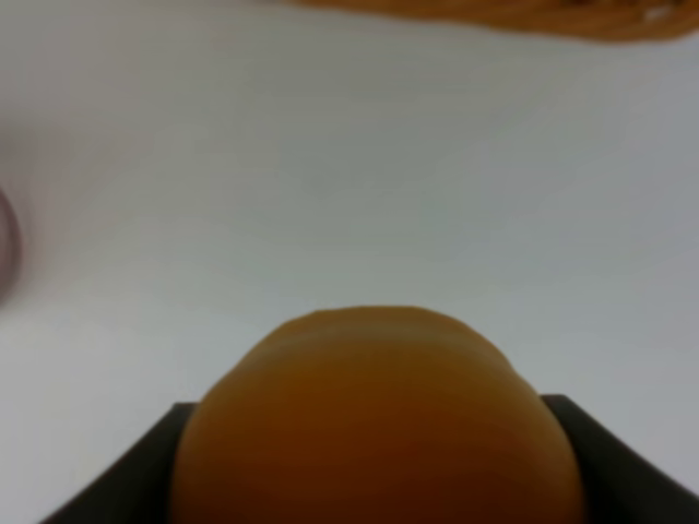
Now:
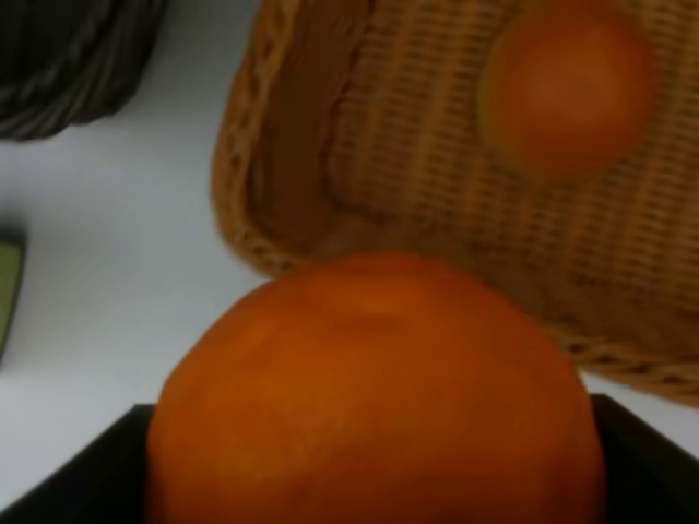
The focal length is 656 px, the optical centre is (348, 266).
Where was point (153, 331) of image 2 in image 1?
out of view
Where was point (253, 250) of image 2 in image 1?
out of view
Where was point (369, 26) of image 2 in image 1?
out of view
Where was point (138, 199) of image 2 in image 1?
out of view
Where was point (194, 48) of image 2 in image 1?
out of view
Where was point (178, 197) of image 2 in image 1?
out of view
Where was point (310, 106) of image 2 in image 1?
out of view
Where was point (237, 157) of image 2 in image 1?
out of view
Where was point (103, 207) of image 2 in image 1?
out of view
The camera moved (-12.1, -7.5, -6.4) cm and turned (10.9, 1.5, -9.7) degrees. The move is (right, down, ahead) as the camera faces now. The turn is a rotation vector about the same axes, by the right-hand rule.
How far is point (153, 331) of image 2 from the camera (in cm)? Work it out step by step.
In image 1: out of view, so can't triangulate
Depth by eye: about 29.7 cm
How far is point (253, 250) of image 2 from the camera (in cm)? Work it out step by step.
In image 1: out of view, so can't triangulate
Depth by eye: about 23.0 cm
